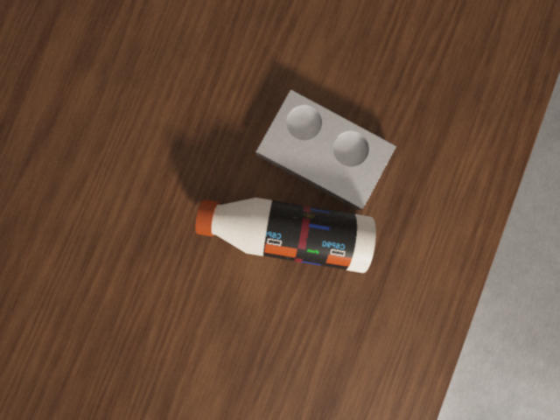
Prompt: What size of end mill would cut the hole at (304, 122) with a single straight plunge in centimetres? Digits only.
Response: 3.2

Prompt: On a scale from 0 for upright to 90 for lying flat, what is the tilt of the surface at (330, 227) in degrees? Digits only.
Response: 69

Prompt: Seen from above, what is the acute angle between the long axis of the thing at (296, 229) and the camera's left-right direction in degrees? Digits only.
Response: 10

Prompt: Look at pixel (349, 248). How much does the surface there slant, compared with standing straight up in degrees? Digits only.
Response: 77

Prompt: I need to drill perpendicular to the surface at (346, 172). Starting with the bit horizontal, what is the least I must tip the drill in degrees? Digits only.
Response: 90

